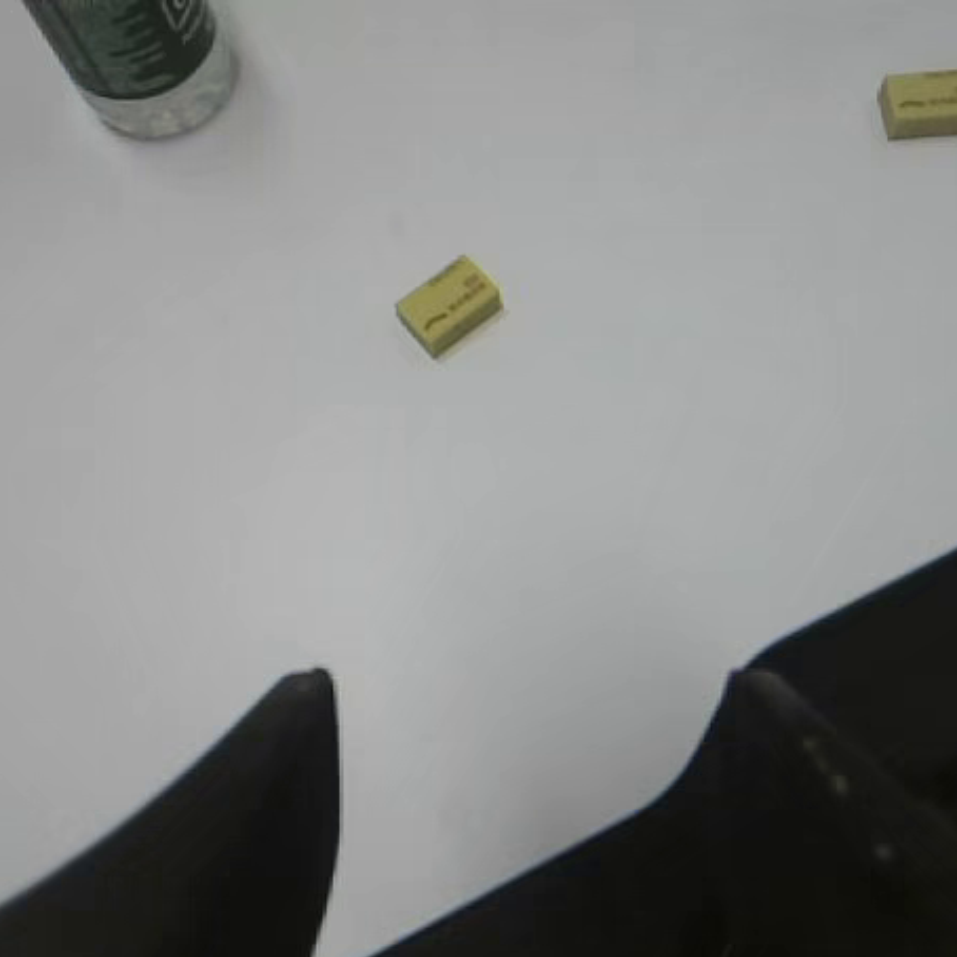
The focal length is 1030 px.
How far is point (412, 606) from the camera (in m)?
0.328
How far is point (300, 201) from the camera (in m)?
0.390
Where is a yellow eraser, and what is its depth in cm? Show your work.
Pixel: (460, 296)
Endpoints: (413, 333), (486, 278)
Size in the image = √((486 - 413)² + (333 - 278)²) = 91 px
Real size ≈ 3.2 cm
Distance from the camera = focal length · real size / size in the image = 1030 · 3.2 / 91 = 36.2 cm
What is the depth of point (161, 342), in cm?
37.0
